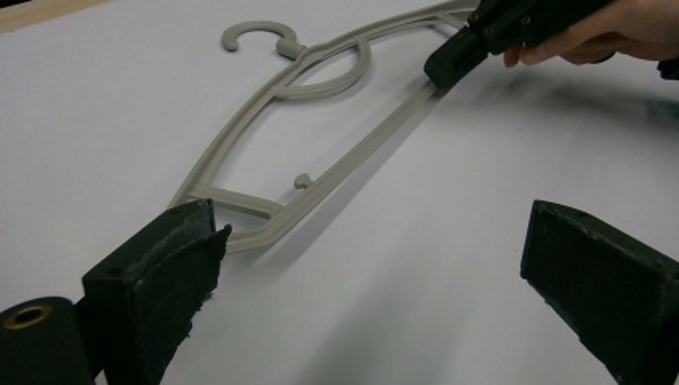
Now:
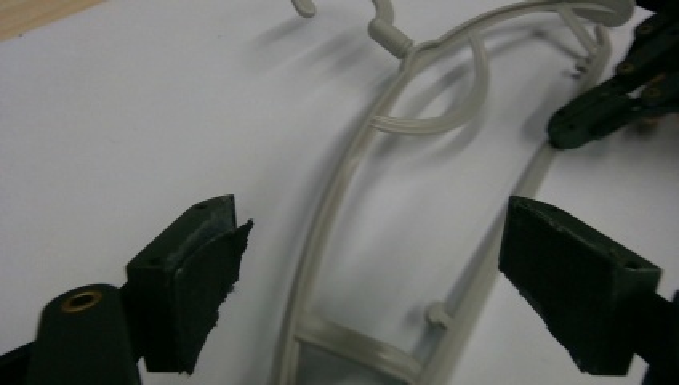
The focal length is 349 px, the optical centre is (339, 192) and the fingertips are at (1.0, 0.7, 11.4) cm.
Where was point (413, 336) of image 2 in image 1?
[281, 192]
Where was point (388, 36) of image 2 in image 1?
[290, 48]
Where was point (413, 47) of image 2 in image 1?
[306, 48]
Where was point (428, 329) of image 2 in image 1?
[293, 189]
